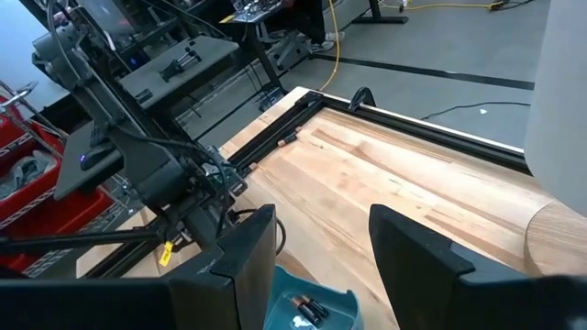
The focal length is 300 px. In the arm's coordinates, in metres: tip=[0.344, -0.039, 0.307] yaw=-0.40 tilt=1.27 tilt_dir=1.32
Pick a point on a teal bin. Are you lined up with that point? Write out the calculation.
Teal bin: at (300, 288)
Going straight down, the gripper lands: below the picture
Error right in the picture ~ -0.147 m
Error up in the picture ~ 0.145 m
Picture right, in the arm's axes = (cos(yaw), sin(yaw)) = (cos(-0.40), sin(-0.40)) = (0.921, -0.389)
Picture up, in the arm's axes = (-sin(yaw), cos(yaw)) = (0.389, 0.921)
Move = error right * picture right + error up * picture up = -0.147 * (0.921, -0.389) + 0.145 * (0.389, 0.921) = (-0.079, 0.191) m
Goal = tip + move = (0.344, -0.039) + (-0.079, 0.191) = (0.265, 0.152) m
Length of the move = sqrt((-0.079)**2 + 0.191**2) = 0.207 m
Lined up (within 0.02 m)? 0.207 >= 0.02, so no
